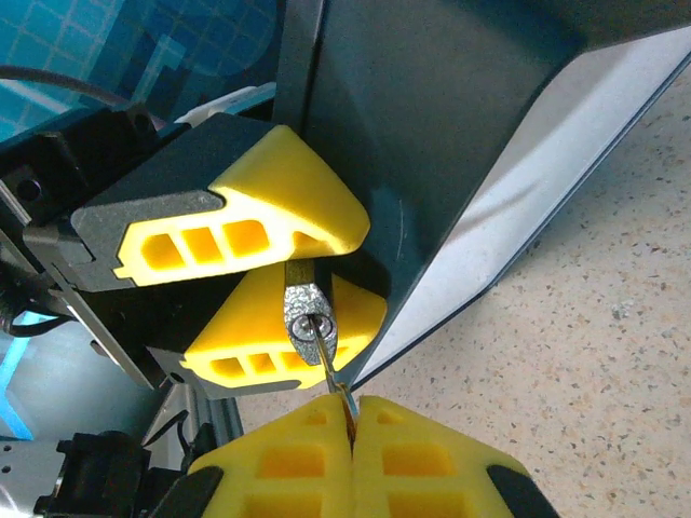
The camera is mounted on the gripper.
**If I drew a straight line from pixel 151,256 to the key @ 328,360, how long would it be? Reply in plain English.**
Somewhere around 5.3 centimetres.

**I need to know: is pixel 151,256 nearer the camera than pixel 26,494 is? Return a boolean.**
True

**Report the depth difference of pixel 217,442 with respect to pixel 454,221. Reply in plain English.**
Pixel 217,442 is 39.1 centimetres farther back.

**Would the key @ 328,360 be more than 27 centimetres from the camera in this shot? Return a boolean.**
False

**i need the depth for pixel 402,124
Reply in plain English.**
9.6 centimetres from the camera.

**How much is the distance from pixel 26,494 to pixel 48,144? Reply in plain English.**
It's about 35.1 centimetres.

**What's the as-the-crow-flies distance from pixel 217,442 to pixel 402,124? Reply in plain English.**
Close to 49.0 centimetres.

